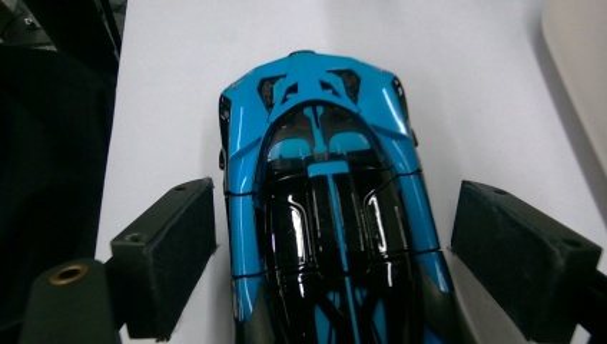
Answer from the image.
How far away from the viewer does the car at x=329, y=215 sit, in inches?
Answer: Approx. 2.8 inches
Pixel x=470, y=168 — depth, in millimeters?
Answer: Approx. 126 millimeters
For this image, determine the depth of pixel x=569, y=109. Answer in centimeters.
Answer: Approx. 13.6 centimeters
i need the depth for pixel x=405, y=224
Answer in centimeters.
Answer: Approx. 7.5 centimeters
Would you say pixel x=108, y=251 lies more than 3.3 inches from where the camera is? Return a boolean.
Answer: True
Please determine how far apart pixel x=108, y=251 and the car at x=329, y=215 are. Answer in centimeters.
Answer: Approx. 8.6 centimeters
